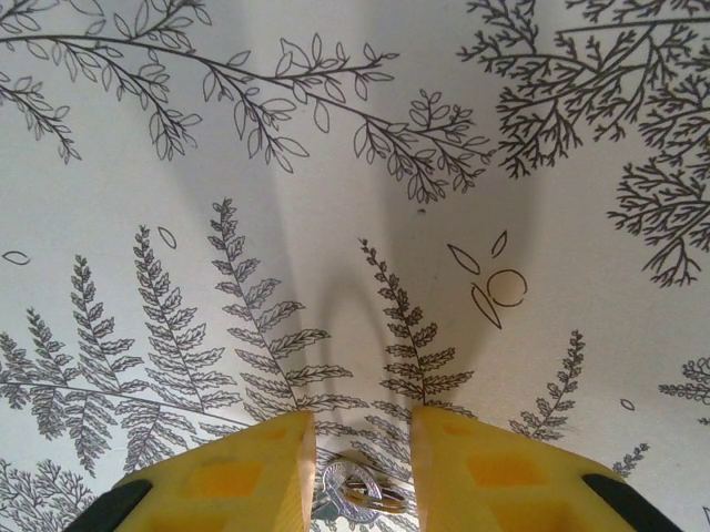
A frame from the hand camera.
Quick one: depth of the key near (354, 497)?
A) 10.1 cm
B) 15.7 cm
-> A)
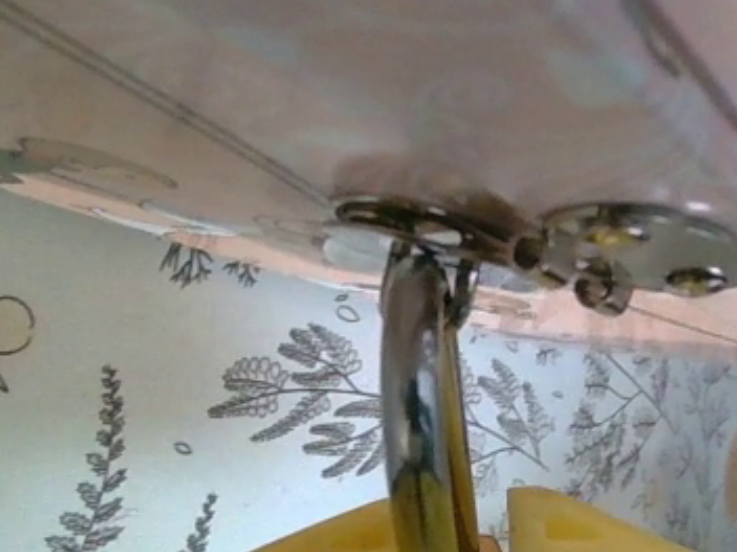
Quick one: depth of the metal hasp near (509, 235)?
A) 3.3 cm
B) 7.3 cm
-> B)
